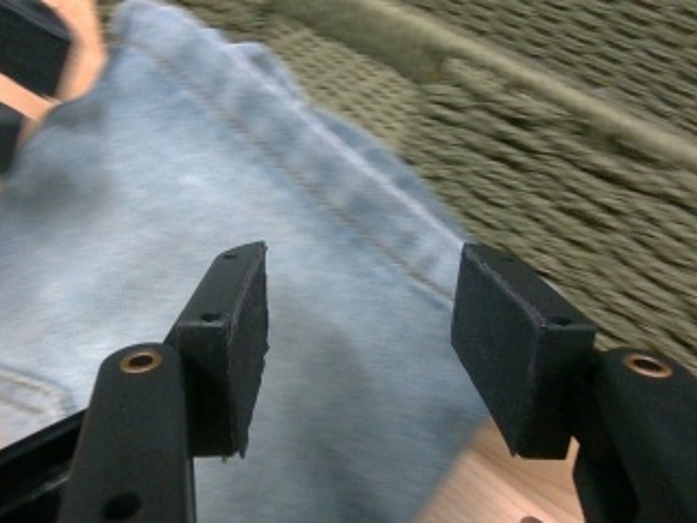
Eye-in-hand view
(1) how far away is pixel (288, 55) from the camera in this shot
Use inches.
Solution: Approximately 7.7 in.
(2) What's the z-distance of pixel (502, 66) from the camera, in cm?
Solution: Pixel (502, 66) sits about 14.3 cm away.
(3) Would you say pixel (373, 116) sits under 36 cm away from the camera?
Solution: Yes.
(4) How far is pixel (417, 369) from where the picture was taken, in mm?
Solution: 180 mm, roughly.
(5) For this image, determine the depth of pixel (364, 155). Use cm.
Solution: Around 18.6 cm.
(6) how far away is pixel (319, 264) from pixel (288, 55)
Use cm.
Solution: The distance is about 8.9 cm.
